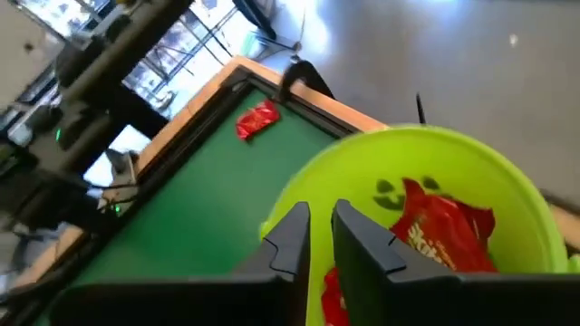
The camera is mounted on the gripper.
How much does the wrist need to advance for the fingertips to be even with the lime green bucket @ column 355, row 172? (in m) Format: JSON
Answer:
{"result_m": 0.101}
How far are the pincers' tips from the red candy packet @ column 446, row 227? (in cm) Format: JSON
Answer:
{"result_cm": 11.1}
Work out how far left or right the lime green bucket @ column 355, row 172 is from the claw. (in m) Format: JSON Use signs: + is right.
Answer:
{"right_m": 0.033}
